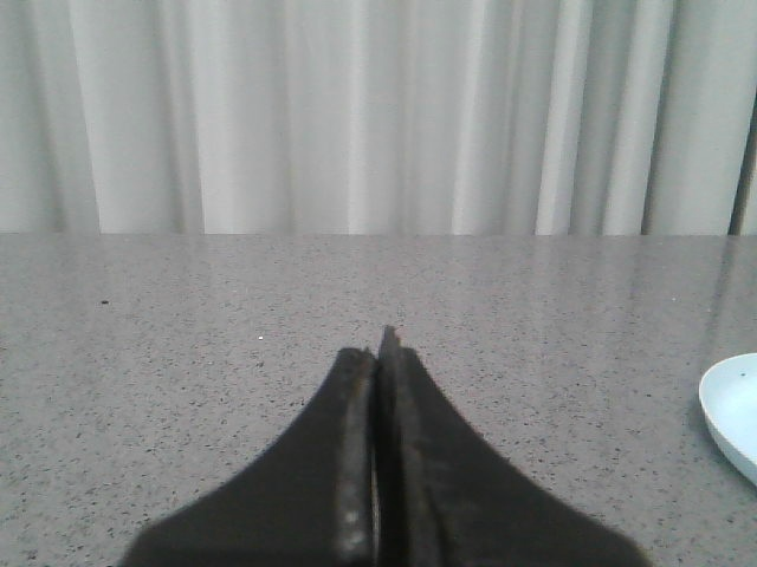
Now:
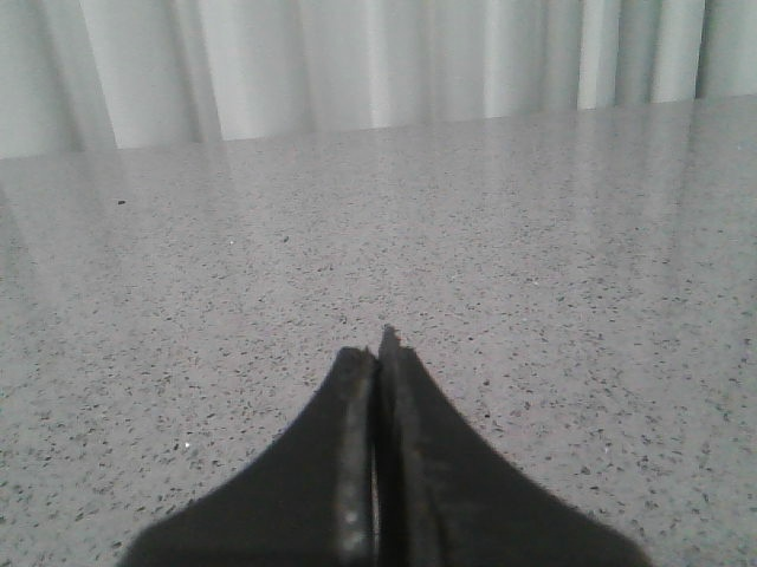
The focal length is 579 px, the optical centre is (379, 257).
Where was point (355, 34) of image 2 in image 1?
[339, 151]
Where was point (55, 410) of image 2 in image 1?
[36, 546]
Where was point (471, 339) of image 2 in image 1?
hidden
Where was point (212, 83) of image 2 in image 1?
[201, 180]
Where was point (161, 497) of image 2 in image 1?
out of view
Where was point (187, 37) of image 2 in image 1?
[182, 137]
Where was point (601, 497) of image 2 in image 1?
out of view
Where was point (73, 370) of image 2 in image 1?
[53, 501]
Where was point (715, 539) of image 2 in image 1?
out of view
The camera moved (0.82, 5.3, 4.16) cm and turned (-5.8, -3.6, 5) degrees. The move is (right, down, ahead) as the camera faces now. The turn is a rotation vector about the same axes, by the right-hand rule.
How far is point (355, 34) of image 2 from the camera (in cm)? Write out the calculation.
In image 1: (339, 151)
Lens distortion: small
With the camera's turn undone = (339, 151) rotated by (5.8, 3.6, -5) degrees = (363, 92)
Disparity in y = 92 - 34 = 58 px
Pixels from centre = 92 - 257 = -165 px
Depth = (focal length × move down - pixels from centre × move ahead) / disparity = (579 × 5.3 - (-165) × 4.16) / 58 = (3068.7 - (-686.4)) / 58 = 3755.1 / 58 = 64.7 cm
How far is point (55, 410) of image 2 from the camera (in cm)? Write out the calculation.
In image 1: (36, 546)
Lens distortion: small
With the camera's turn undone = (36, 546) rotated by (5.8, 3.6, -5) degrees = (119, 493)
Disparity in y = 493 - 410 = 83 px
Pixels from centre = 493 - 257 = 236 px
Depth = (focal length × move down - pixels from centre × move ahead) / disparity = (579 × 5.3 - 236 × 4.16) / 83 = (3068.7 - 981.76) / 83 = 2086.94 / 83 = 25.1 cm
